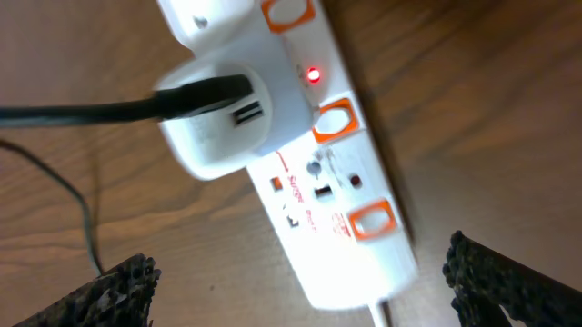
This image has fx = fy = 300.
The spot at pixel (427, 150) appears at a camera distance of 0.15 m.
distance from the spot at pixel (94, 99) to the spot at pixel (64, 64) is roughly 0.03 m
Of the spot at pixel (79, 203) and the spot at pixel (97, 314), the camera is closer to the spot at pixel (97, 314).
